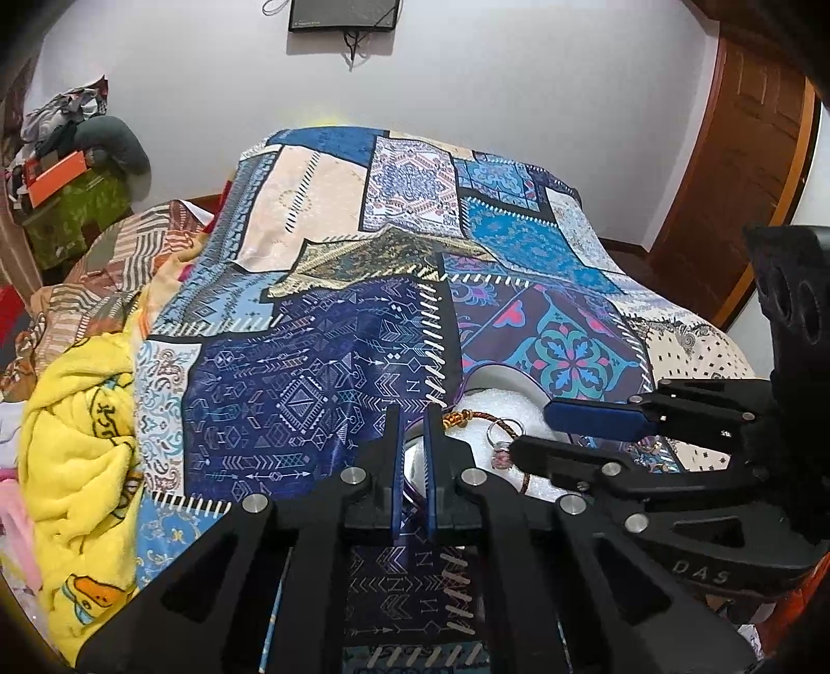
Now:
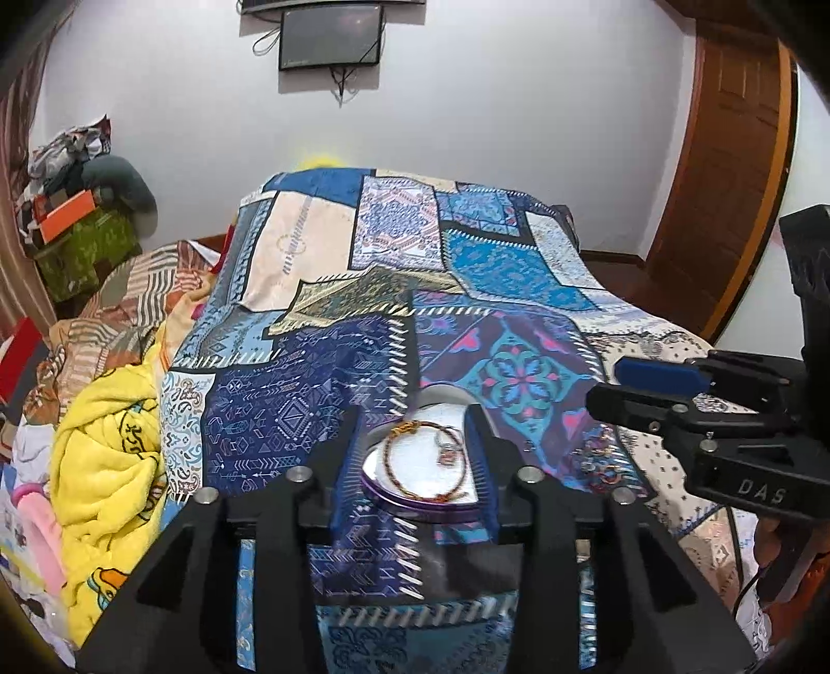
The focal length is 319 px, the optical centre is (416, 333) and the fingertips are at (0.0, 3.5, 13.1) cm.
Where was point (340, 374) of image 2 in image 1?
[362, 347]
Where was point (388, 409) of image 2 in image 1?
[423, 394]
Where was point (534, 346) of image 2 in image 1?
[581, 325]
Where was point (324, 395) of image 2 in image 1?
[344, 375]
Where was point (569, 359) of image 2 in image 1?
[616, 343]
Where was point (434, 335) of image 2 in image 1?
[474, 305]
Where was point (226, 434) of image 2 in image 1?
[212, 421]
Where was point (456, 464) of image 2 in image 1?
[511, 469]
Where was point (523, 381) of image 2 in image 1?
[574, 365]
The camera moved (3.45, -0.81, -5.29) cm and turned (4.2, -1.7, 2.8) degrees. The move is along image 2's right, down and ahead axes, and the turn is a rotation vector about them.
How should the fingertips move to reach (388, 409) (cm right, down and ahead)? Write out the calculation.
Same point in image 1: (423, 394)
Lens distortion: small
Corrected for the turn = (423, 394) rotated by (-4.2, 1.7, -2.8) degrees = (436, 418)
Shift in x = 436 - 388 = 48 px
Pixels from centre = 436 - 416 = 20 px
Depth = (focal length × move right - pixels from centre × move ahead) / shift = (319 × 3.45 - 20 × (-5.29)) / 48 = (1100.55 - (-105.8)) / 48 = 1206.35 / 48 = 25.1 cm
Right of the camera = (x - centre x) × depth / focal length = (388 - 416) × 25.1 / 319 = -2.2 cm
Down from the camera = (y - centre y) × depth / focal length = (409 - 333) × 25.1 / 319 = 6.0 cm
Offset = (right, down, depth) - fingertips = (-2.2, 6.0, 25.1) - (0.0, 3.5, 13.1) = (-2.2, 2.5, 12.0) cm
Would closing now pinch that exact spot? no
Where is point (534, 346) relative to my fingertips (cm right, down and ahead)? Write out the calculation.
Same point in image 1: (581, 325)
Lens distortion: too large to triangulate
Depth by eye ≈ 29.9 cm
Right of the camera ≈ 11.6 cm
Down from the camera ≈ 1.2 cm
Offset = (right, down, depth) - fingertips = (11.6, 1.2, 29.9) - (0.0, 3.5, 13.1) = (11.6, -2.3, 16.8) cm
Would closing now pinch that exact spot? no
